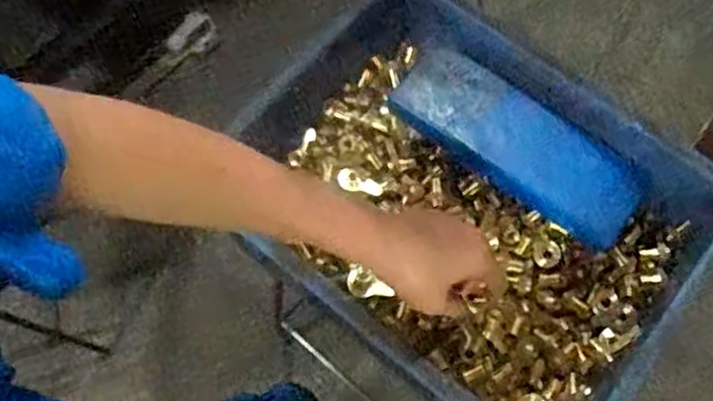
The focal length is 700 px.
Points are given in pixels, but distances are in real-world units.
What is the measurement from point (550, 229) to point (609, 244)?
0.195 ft

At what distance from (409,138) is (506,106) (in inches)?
3.96

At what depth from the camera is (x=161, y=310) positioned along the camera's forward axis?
1.379 meters

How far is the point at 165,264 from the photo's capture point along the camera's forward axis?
54.19 inches

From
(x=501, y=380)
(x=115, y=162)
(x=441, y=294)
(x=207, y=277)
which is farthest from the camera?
(x=207, y=277)

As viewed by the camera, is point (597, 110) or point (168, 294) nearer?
point (597, 110)

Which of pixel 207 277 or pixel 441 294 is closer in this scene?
pixel 441 294

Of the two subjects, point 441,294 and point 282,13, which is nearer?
point 441,294

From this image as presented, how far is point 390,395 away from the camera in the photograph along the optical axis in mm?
1276

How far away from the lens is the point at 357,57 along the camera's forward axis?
0.700 metres

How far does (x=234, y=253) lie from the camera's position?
137.2cm

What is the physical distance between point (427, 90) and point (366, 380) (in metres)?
0.763

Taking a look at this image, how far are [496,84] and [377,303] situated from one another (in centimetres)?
23.5

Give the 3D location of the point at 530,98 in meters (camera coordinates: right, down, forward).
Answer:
(0.165, -0.097, 0.647)

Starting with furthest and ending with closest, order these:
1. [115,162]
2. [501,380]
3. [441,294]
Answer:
1. [501,380]
2. [441,294]
3. [115,162]

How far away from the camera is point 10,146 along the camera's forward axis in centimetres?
30.9

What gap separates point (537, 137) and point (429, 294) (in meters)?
0.233

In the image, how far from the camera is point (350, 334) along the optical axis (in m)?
1.258

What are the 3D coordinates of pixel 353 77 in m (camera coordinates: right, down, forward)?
(-0.002, -0.124, 0.713)

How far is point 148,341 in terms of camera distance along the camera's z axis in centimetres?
137.6

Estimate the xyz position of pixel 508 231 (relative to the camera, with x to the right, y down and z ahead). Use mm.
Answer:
(146, 30, 656)

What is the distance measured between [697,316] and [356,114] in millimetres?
1025

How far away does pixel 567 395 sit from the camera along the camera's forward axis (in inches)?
23.38
